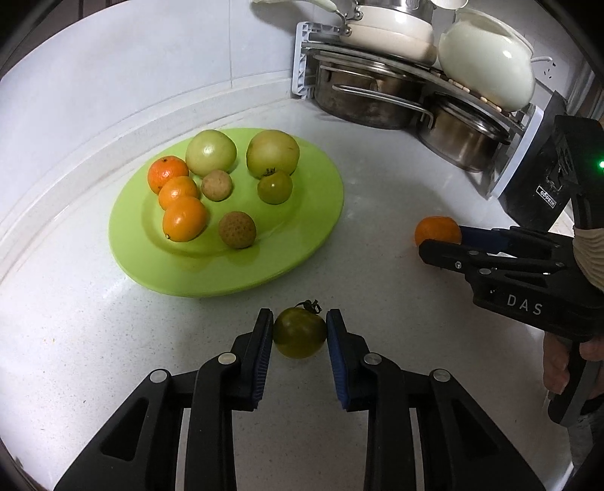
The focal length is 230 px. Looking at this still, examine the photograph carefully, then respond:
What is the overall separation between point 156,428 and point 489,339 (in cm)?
22.5

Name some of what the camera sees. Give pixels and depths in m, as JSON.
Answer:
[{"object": "green tomato", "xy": [299, 336], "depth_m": 0.110}]

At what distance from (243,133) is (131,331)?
0.243 m

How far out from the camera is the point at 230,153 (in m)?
0.196

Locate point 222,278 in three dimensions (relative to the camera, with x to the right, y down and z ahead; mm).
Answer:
(-49, 14, 142)

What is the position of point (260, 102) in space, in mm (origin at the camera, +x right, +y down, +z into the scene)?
(-71, -279, 351)

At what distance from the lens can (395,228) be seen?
0.655 feet

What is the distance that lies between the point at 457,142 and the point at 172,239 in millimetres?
396

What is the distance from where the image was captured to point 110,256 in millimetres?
161

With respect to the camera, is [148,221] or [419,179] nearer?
[148,221]

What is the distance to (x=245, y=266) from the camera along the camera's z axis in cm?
15.0

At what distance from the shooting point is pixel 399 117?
0.315 meters

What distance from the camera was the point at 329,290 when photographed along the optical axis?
160 millimetres

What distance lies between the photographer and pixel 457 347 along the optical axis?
13.6cm

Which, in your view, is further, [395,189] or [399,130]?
[399,130]

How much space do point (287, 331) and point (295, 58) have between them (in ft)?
1.442

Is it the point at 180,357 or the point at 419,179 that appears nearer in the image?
the point at 180,357

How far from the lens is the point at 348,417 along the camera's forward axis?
0.364 feet
